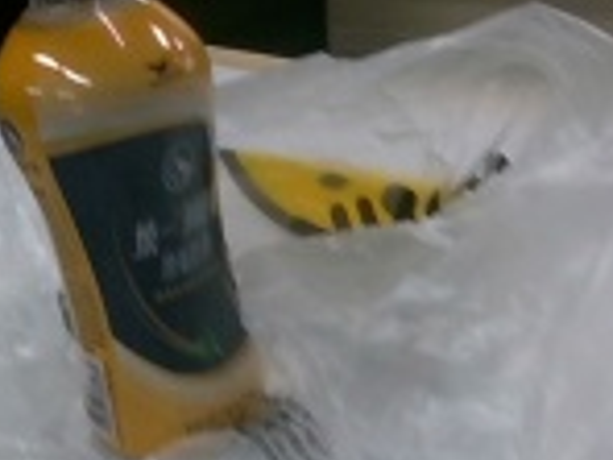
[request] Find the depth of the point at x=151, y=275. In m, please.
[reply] Around 0.247 m.
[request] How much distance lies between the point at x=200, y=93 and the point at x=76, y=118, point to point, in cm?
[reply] Looks like 3.4 cm.
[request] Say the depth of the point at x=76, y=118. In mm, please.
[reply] It's roughly 226 mm from the lens.
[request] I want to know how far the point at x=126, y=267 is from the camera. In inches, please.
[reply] About 9.6 in from the camera.
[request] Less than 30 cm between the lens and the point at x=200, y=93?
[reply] yes
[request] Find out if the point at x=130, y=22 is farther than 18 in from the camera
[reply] no
